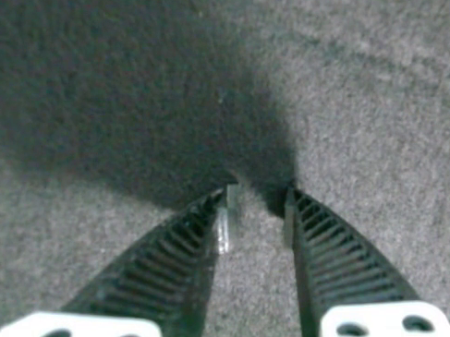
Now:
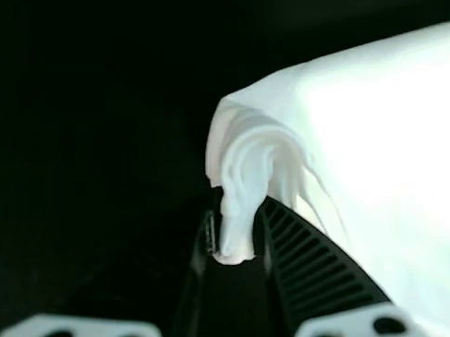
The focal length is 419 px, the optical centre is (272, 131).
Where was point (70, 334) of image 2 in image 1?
on the gripper
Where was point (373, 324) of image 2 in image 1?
on the gripper
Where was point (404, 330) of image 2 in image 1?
on the gripper
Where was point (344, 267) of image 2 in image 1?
on the gripper
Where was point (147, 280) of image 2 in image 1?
on the gripper
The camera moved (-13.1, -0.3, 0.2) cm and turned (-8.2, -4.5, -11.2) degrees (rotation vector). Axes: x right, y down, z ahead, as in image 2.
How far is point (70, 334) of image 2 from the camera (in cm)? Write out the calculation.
In image 1: it moves with the camera, so can't triangulate
Depth by eye: about 7.3 cm
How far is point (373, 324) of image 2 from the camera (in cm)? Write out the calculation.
In image 1: it moves with the camera, so can't triangulate
Depth by eye: about 7.9 cm
